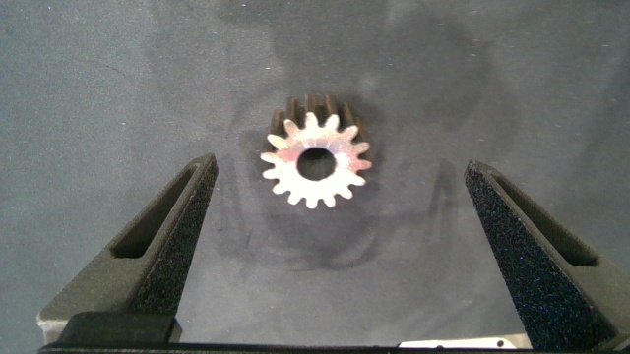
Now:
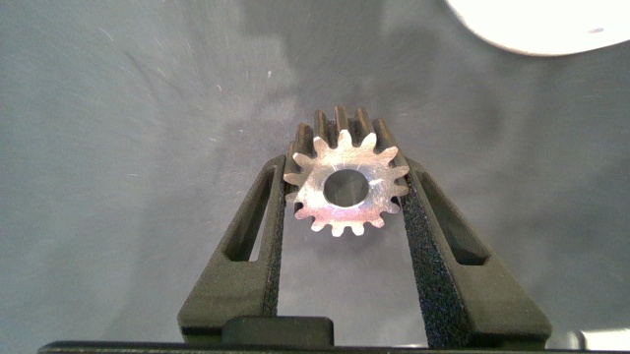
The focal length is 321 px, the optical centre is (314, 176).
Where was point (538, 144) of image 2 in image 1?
[623, 102]
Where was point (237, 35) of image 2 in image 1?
out of view
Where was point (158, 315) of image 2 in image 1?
hidden
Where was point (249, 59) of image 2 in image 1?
out of view
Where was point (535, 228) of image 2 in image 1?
[596, 207]
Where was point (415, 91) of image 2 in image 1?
[488, 26]
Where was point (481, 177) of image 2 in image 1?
[547, 142]
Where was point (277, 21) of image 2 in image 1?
out of view
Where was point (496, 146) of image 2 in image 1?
[572, 103]
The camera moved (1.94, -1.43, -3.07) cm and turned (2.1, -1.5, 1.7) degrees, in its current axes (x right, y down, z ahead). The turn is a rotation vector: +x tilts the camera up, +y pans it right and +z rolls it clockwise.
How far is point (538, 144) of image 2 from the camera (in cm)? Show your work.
Same point in image 1: (623, 102)
Lens distortion: small
Corrected for the turn = (623, 102) rotated by (-2.1, 1.5, -1.7) degrees = (635, 103)
Parallax in x = 635 - 538 = 97 px
Pixels from centre = 635 - 314 = 321 px
Depth = (focal length * move right - pixels from centre * move ahead) / parallax = (321 * 1.94 - 321 * (-3.07)) / 97 = (622.74 - (-985.47)) / 97 = 1608.21 / 97 = 16.6 cm
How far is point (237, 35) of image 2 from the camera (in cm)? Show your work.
Same point in image 1: out of view, so can't triangulate
Depth: about 13.6 cm
